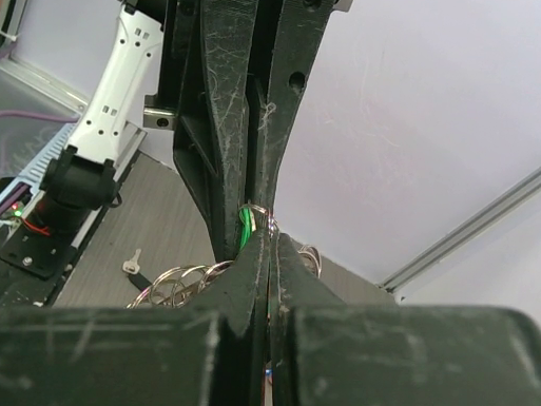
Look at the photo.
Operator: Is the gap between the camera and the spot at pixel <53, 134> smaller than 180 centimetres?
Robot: Yes.
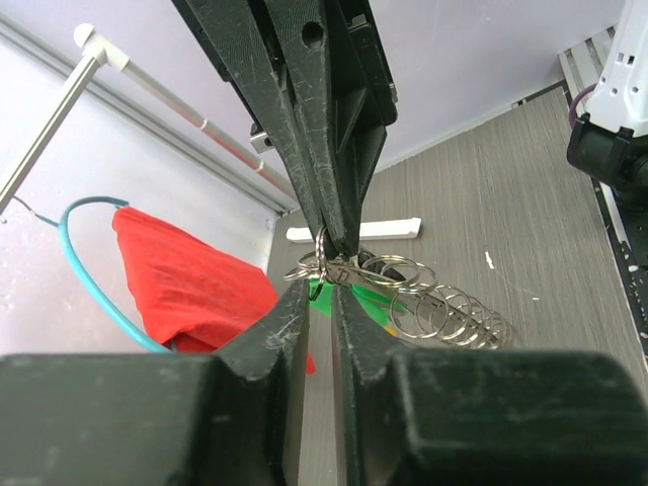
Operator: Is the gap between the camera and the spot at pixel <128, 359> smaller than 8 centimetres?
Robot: Yes.
